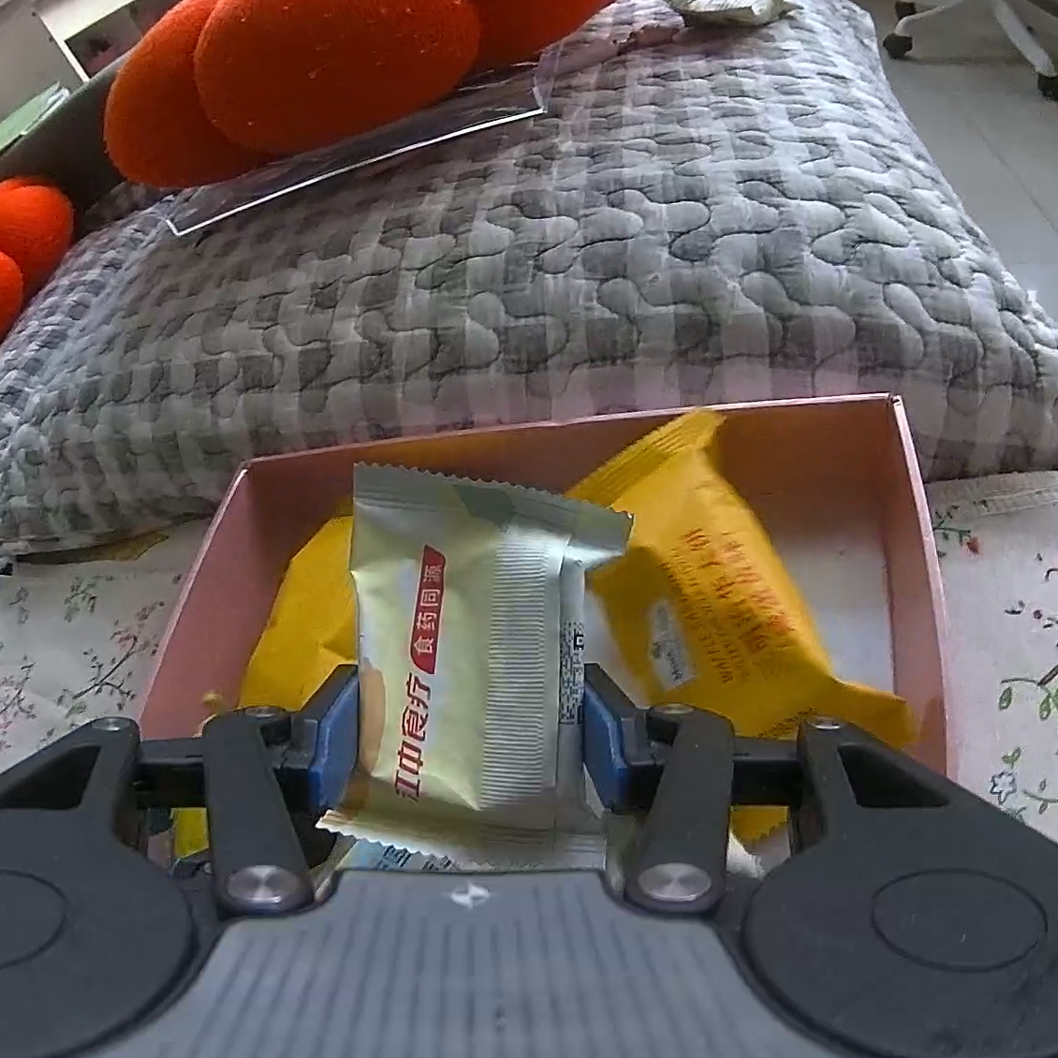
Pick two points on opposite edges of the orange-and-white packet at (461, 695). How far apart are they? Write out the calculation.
Actual size ≈ 7.5 cm
Opposite edges: (436, 853), (495, 483)
Apparent size = √((495 - 436)² + (853 - 483)²) = 375 px
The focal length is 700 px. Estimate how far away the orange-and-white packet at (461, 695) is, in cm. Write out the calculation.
Depth = focal length × actual size / apparent size = 700 × 7.5 / 375 = 14.0 cm
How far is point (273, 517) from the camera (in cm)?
29.8
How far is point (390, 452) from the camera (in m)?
0.26
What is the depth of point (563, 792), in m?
0.12
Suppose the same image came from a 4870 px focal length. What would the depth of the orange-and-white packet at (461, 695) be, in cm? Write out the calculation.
Depth = focal length × actual size / apparent size = 4870 × 7.5 / 375 = 97.4 cm
